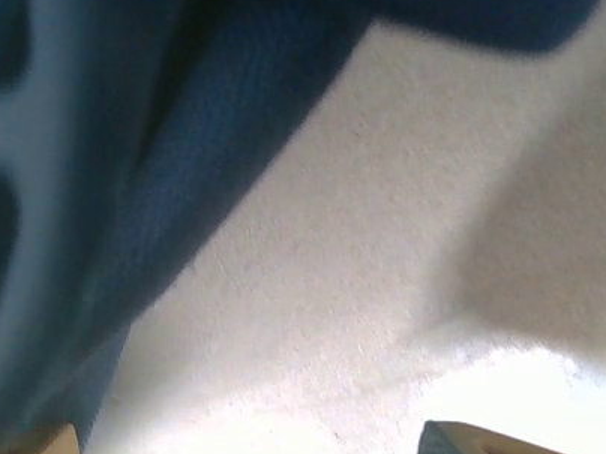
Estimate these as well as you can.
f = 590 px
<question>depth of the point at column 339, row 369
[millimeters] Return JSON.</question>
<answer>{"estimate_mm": 123}</answer>
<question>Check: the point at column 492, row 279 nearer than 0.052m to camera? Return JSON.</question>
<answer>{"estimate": false}</answer>
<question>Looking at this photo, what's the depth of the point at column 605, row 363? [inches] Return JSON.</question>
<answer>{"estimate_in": 3.9}</answer>
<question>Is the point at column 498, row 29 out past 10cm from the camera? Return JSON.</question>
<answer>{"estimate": false}</answer>
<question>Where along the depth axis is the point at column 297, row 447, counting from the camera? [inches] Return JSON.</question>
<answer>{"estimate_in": 5.5}</answer>
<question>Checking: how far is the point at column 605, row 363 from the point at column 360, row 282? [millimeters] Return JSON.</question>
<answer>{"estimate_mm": 41}</answer>
